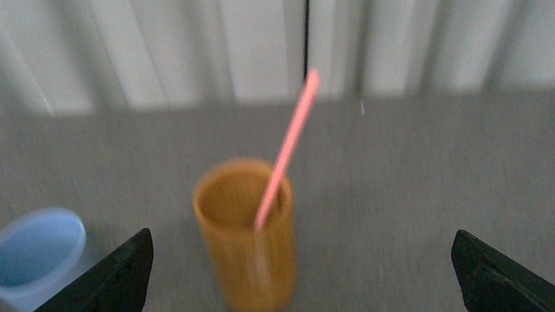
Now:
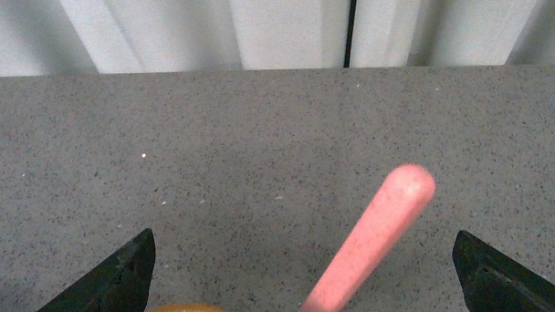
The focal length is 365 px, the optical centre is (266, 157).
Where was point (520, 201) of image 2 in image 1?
[400, 125]
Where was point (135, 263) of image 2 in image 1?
on the gripper
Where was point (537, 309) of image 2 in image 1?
on the gripper
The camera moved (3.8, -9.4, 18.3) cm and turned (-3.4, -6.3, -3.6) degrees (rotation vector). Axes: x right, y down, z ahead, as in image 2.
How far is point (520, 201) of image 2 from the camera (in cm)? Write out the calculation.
Match in image 1: (400, 125)
Lens distortion: small
Without the rotation = (400, 125) rotated by (3.4, 6.3, 3.6) degrees = (451, 111)
Disparity in y = 111 - 201 = -90 px
Pixels from centre = 111 - 157 = -46 px
Depth = (focal length × move down - pixels from centre × move ahead) / disparity = (365 × (-9.4) - (-46) × 18.3) / (-90) = (-3431 - (-841.8)) / (-90) = -2589.2 / (-90) = 28.8 cm
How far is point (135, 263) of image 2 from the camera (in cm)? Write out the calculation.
Match in image 1: it moves with the camera, so can't triangulate
Depth ≈ 8.5 cm
